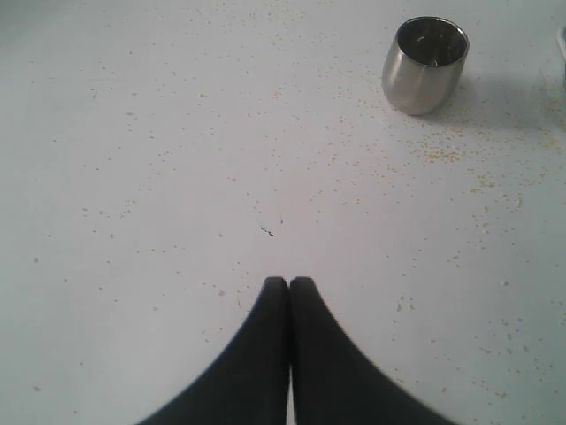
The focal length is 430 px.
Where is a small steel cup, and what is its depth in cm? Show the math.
Pixel: (423, 66)
Opposite edges: (388, 52), (458, 78)
Span in pixels = √((458 - 388)² + (78 - 52)²) = 75 px
Actual span ≈ 6.8 cm
Distance = focal length · actual span / span in pixels = 430 · 6.8 / 75 = 39.0 cm
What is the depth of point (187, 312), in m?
0.363
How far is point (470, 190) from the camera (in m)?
0.414
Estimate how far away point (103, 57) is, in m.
0.518
